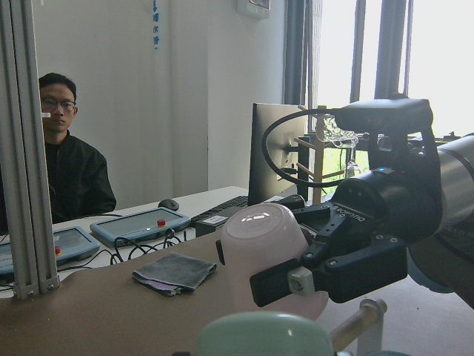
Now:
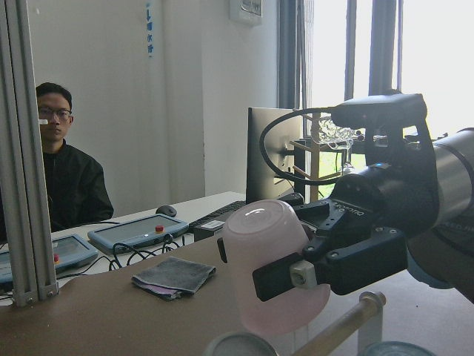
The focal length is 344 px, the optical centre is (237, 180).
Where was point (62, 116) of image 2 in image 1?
[66, 107]
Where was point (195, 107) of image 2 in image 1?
[200, 101]
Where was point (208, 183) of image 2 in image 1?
[211, 177]
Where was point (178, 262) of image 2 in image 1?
[179, 258]
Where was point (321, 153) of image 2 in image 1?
[325, 149]
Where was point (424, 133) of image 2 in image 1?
[429, 138]
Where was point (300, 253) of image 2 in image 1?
[298, 259]
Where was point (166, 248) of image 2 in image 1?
[167, 243]
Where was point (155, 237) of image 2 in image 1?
[157, 231]
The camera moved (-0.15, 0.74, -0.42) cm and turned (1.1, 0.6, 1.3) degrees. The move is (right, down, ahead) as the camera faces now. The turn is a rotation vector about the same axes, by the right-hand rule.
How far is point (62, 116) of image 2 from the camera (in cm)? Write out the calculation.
Match in image 1: (66, 107)
Lens distortion: small
Corrected for the turn = (66, 107) rotated by (-1.1, -0.6, -1.3) degrees = (61, 117)
Shift in x = 61 - 62 = -1 px, too small to triangulate
Depth by eye: about 158.9 cm
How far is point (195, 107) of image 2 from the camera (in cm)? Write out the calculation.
Match in image 1: (200, 101)
Lens distortion: small
Corrected for the turn = (200, 101) rotated by (-1.1, -0.6, -1.3) degrees = (195, 109)
Shift in y = 109 - 107 = 2 px, too small to triangulate
Depth by eye: about 253.6 cm
